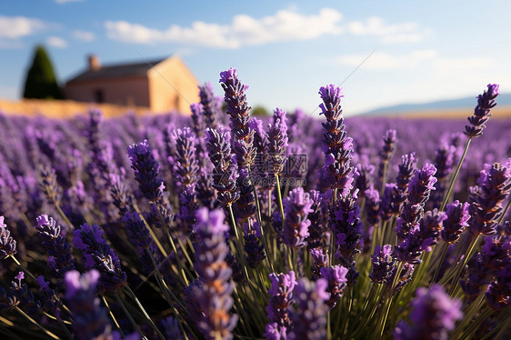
Operator: What is the real-world size of the lavender flower located at (335,141) at its longest? Tell me briefly.
Robot: 7.5 cm, roughly.
Operator: Looking at the lavender flower located at (335,141), how wide is it? Tell me briefly.
Robot: 2.0 cm wide.
Operator: need width of the purple lavender spike located at (99,256)
Answer in a sentence.
Robot: I'd say 2.1 cm.
